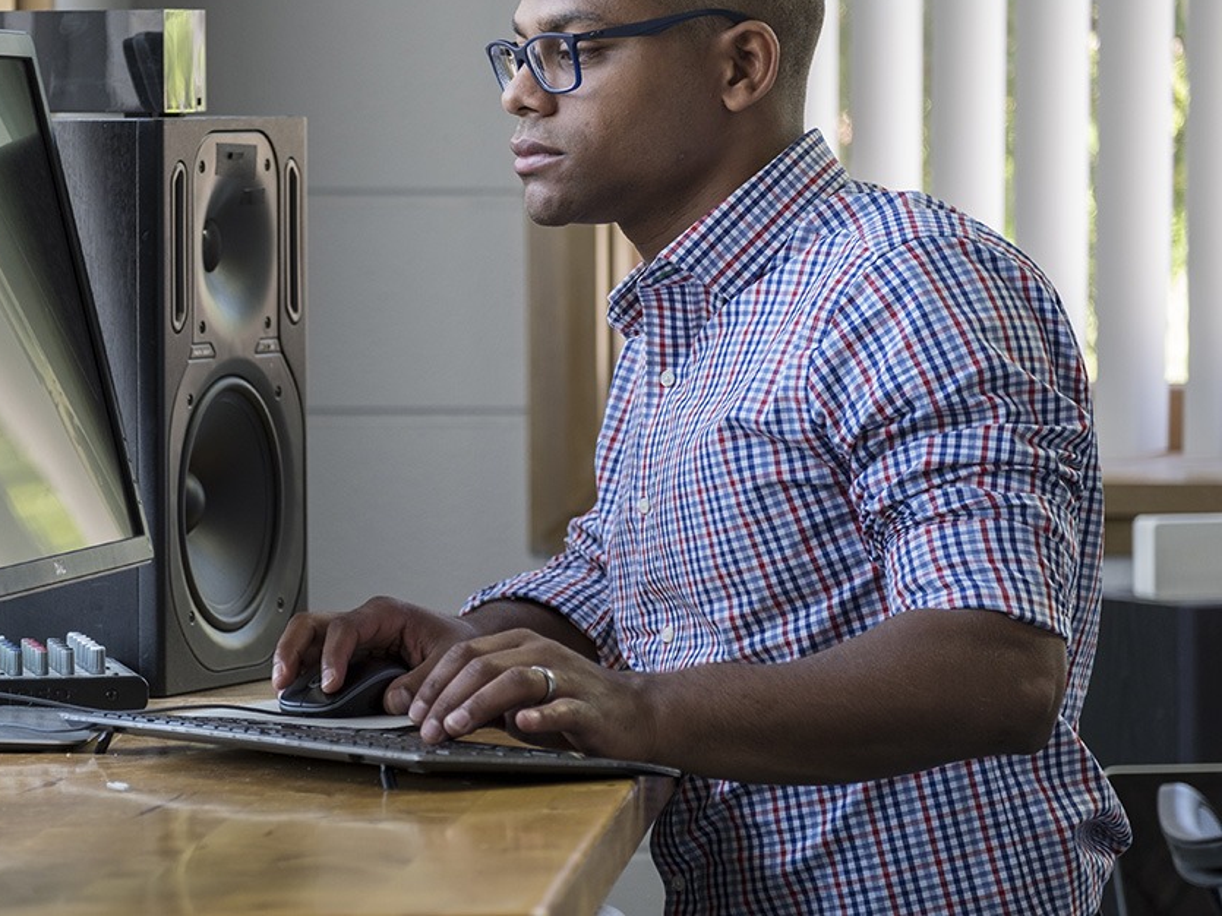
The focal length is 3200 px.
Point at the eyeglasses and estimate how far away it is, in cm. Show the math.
Pixel: (564, 49)
Opposite edges: (495, 69), (750, 18)
Span in the image = sqrt((750 - 495)^2 + (69 - 18)^2) = 260 px
Real span ≈ 17.4 cm
Depth = focal length * real span / span in the image = 3200 * 17.4 / 260 = 214.2 cm
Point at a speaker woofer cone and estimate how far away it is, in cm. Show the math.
Pixel: (230, 504)
Opposite edges: (227, 629), (233, 378)
Span in the image = sqrt((233 - 227)^2 + (629 - 378)^2) = 251 px
Real span ≈ 17.7 cm
Depth = focal length * real span / span in the image = 3200 * 17.7 / 251 = 225.7 cm
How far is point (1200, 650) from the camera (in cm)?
283.8
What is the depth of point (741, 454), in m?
1.982
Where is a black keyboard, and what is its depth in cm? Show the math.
Pixel: (363, 746)
Opposite edges: (62, 716), (678, 774)
Span in the image = sqrt((678 - 62)^2 + (774 - 716)^2) = 619 px
Real span ≈ 34.4 cm
Depth = focal length * real span / span in the image = 3200 * 34.4 / 619 = 177.8 cm
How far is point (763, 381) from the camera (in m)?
1.978
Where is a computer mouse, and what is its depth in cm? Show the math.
Pixel: (346, 695)
Opposite edges: (281, 707), (407, 670)
Span in the image = sqrt((407 - 281)^2 + (707 - 670)^2) = 131 px
Real span ≈ 8.0 cm
Depth = focal length * real span / span in the image = 3200 * 8.0 / 131 = 195.4 cm
